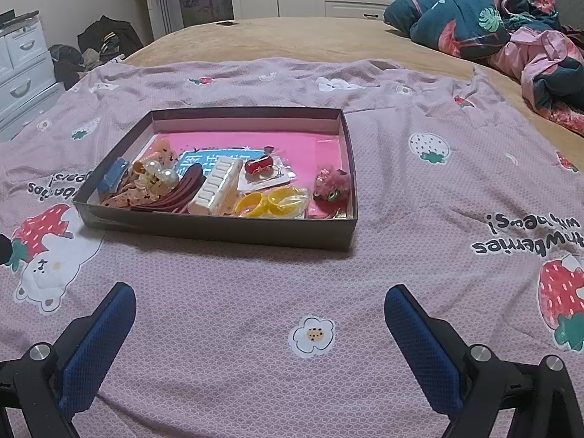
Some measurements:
**Question:** Which lies at the greater depth: the white comb-like clip at (211, 201) or the pink blanket at (216, 419)?
A) the pink blanket B) the white comb-like clip
**Answer:** B

**Question:** Jaw opening for the white comb-like clip at (211, 201)?
A) 4 centimetres B) 2 centimetres C) 16 centimetres D) 7 centimetres
**Answer:** A

